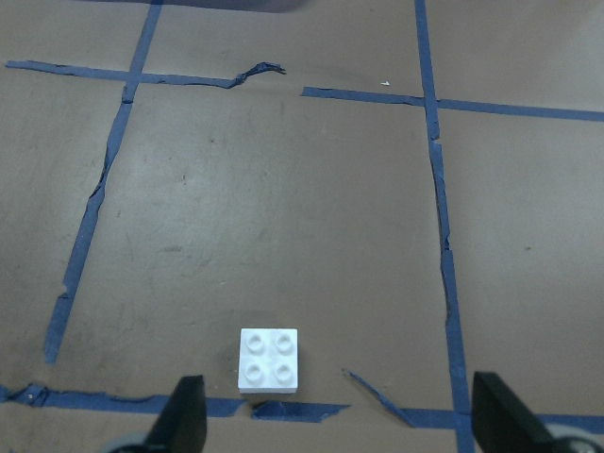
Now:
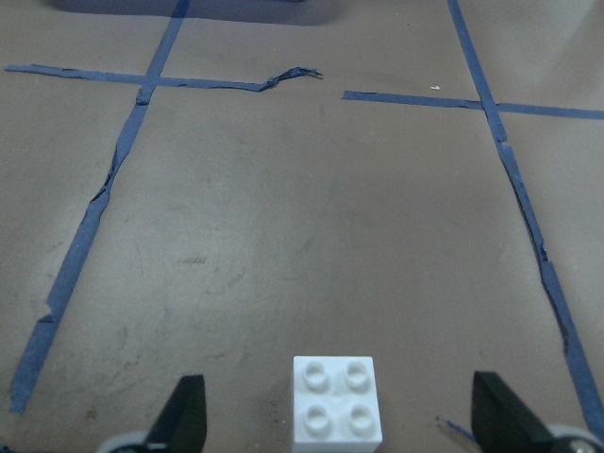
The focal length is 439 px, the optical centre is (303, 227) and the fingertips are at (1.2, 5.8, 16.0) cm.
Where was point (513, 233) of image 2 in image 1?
[426, 225]
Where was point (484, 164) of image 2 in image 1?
[415, 162]
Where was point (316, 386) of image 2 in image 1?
[255, 350]
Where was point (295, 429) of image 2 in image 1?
[239, 379]
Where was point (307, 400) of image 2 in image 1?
[248, 360]
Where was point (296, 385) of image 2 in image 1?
[241, 349]
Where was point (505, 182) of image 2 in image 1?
[429, 179]
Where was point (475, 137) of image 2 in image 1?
[412, 135]
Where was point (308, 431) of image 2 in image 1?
[247, 381]
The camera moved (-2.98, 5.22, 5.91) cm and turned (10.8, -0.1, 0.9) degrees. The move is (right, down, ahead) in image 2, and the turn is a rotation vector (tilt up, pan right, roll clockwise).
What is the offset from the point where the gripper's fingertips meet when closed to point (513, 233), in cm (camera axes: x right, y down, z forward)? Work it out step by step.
Match in image 1: (426, 225)
Lens distortion: small
Corrected for the turn = (426, 225) rotated by (-10.8, 0.1, -0.9) degrees = (430, 307)
Shift in x = 430 - 513 = -83 px
Pixels from centre = 430 - 303 = 127 px
Depth = (focal length × move right - pixels from centre × move ahead) / shift = (439 × (-2.98) - 127 × 5.91) / (-83) = (-1308.22 - 750.57) / (-83) = -2058.79 / (-83) = 24.8 cm
Right of the camera = (x - centre x) × depth / focal length = (513 - 303) × 24.8 / 439 = 11.9 cm
Down from the camera = (y - centre y) × depth / focal length = (233 - 227) × 24.8 / 439 = 0.3 cm
Offset = (right, down, depth) - fingertips = (11.9, 0.3, 24.8) - (1.2, 5.8, 16.0) = (10.7, -5.5, 8.8) cm
If I closed now, would that point be between the fingertips? no
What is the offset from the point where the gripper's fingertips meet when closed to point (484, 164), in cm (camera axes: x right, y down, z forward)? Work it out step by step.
Match in image 1: (415, 162)
Lens distortion: small
Corrected for the turn = (415, 162) rotated by (-10.8, 0.1, -0.9) degrees = (414, 243)
Shift in y = 243 - 164 = 79 px
Pixels from centre = 243 - 227 = 16 px
Depth = (focal length × move down - pixels from centre × move ahead) / shift = (439 × 5.22 - 16 × 5.91) / 79 = (2291.58 - 94.56) / 79 = 2197.02 / 79 = 27.8 cm
Right of the camera = (x - centre x) × depth / focal length = (484 - 303) × 27.8 / 439 = 11.5 cm
Down from the camera = (y - centre y) × depth / focal length = (164 - 227) × 27.8 / 439 = -4.0 cm
Offset = (right, down, depth) - fingertips = (11.5, -4.0, 27.8) - (1.2, 5.8, 16.0) = (10.3, -9.8, 11.8) cm
If I closed now, would that point be between the fingertips? no
